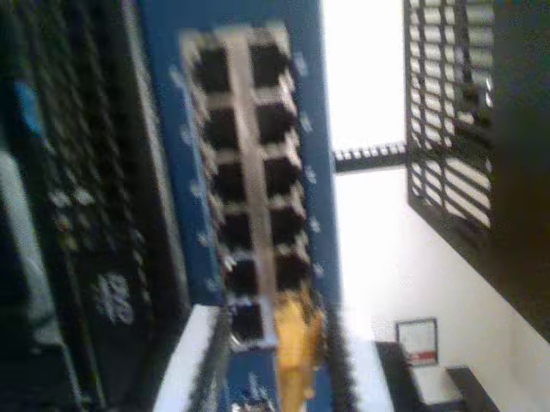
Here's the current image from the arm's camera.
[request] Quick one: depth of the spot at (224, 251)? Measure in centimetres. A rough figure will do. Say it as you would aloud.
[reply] fifteen centimetres
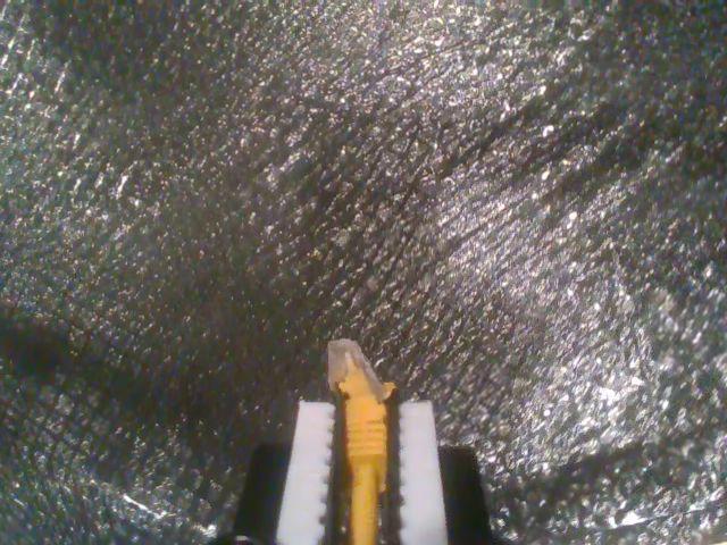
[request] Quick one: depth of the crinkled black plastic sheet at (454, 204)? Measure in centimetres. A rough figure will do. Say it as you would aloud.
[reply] twenty-eight centimetres
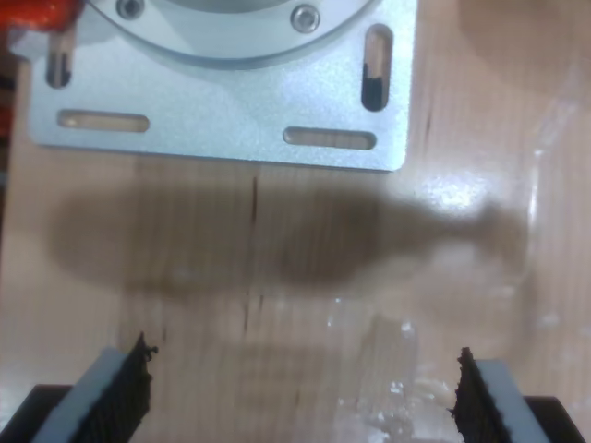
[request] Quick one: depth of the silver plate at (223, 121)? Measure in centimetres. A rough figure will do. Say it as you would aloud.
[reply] twenty centimetres
